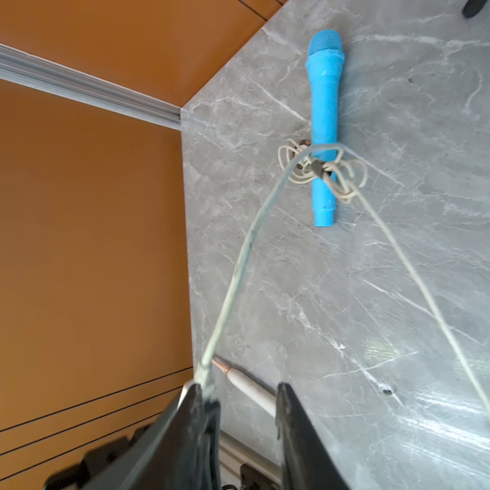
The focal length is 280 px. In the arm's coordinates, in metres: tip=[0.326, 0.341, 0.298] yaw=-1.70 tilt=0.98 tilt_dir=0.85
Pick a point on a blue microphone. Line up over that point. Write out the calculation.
Blue microphone: pixel (327, 55)
Going straight down, the gripper lands at: (463, 302)
Error right in the picture ≈ -0.122 m
Error up in the picture ≈ 0.272 m
Picture right, in the arm's axes = (cos(yaw), sin(yaw)) = (cos(-1.70), sin(-1.70)) = (-0.129, -0.992)
Picture up, in the arm's axes = (-sin(yaw), cos(yaw)) = (0.992, -0.129)
Move = error right · picture right + error up · picture up = -0.122 · (-0.129, -0.992) + 0.272 · (0.992, -0.129) = (0.286, 0.086) m
Goal = tip + move = (0.326, 0.341) + (0.286, 0.086) = (0.612, 0.427) m
Distance to move = √(0.286² + 0.086²) = 0.299 m
Lined up before the move (within 0.02 m)? 0.299 ≥ 0.02, so no
